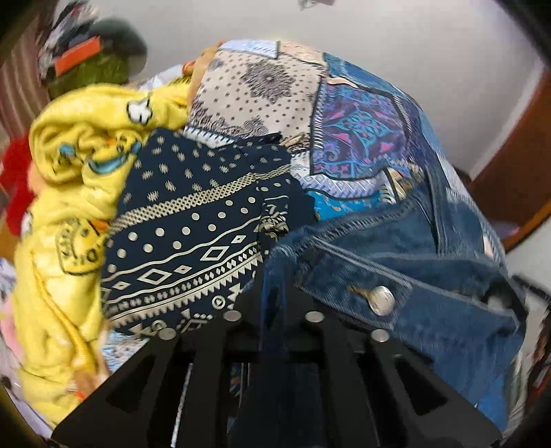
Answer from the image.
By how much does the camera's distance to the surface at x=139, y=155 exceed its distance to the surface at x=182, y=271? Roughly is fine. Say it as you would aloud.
three centimetres
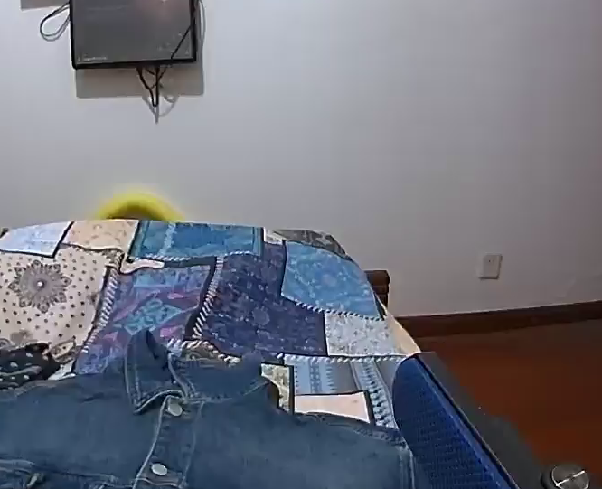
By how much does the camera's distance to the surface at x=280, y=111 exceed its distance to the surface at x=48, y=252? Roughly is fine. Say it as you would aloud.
eighty-one centimetres
